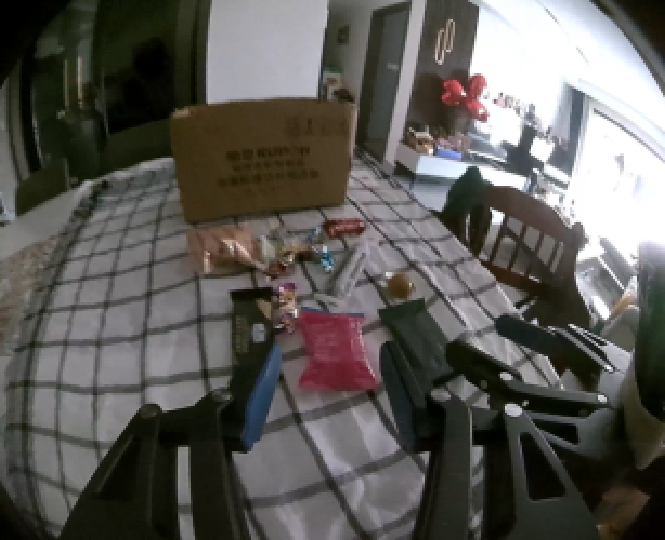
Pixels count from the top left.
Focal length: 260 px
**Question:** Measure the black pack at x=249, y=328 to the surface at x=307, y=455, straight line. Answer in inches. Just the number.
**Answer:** 4.3

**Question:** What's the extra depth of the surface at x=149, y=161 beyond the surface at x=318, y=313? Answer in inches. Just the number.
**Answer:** 11.0

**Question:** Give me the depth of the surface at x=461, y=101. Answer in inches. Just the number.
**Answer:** 70.7

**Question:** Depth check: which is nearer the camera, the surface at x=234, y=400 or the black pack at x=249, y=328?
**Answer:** surface at x=234, y=400

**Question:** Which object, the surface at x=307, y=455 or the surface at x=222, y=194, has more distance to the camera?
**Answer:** surface at x=222, y=194

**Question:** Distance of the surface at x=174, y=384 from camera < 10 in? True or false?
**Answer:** True.

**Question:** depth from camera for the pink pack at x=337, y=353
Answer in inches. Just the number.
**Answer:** 7.1

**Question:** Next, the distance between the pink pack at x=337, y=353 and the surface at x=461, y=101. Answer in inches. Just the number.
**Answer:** 108.6

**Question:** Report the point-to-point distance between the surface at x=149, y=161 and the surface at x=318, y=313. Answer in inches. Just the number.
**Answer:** 25.6

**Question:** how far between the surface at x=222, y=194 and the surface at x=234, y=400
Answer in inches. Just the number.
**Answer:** 11.2

